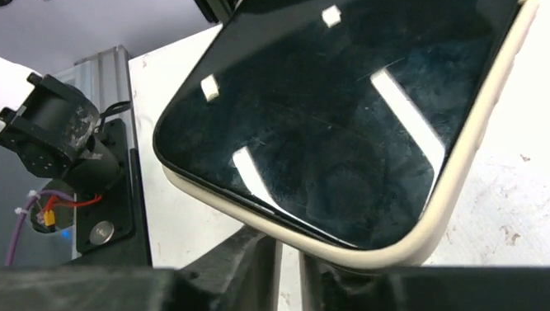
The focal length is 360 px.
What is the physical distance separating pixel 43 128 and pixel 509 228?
463mm

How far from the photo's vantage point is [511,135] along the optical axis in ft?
1.264

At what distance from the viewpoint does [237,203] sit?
0.079 meters

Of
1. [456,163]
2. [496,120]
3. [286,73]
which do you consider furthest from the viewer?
[496,120]

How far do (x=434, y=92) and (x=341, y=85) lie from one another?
20 mm

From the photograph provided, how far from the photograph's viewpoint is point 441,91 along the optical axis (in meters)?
0.073

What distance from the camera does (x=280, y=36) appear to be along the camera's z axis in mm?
94

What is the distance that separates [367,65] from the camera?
8.1 cm

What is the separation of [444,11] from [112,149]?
1.625 feet

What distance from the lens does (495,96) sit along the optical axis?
0.070 metres

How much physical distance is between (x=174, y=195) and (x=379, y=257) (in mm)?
413

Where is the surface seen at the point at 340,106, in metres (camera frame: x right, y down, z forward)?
(0.014, -0.011, 0.079)

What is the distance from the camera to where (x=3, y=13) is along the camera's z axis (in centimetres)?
57.9

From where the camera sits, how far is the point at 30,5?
582mm

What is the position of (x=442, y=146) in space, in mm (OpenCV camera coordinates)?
(32, -2, 67)

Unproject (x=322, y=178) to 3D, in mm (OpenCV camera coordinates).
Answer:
(10, 5, 73)

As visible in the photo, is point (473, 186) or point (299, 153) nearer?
point (299, 153)

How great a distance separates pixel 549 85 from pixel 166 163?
49.0 cm

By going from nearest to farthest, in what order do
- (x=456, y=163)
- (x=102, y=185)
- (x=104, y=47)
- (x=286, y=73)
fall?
1. (x=456, y=163)
2. (x=286, y=73)
3. (x=102, y=185)
4. (x=104, y=47)

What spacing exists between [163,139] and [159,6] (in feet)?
2.051

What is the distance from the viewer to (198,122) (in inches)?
3.58

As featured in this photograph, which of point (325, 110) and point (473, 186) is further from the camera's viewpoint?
point (473, 186)

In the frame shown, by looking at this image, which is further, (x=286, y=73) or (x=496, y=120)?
(x=496, y=120)
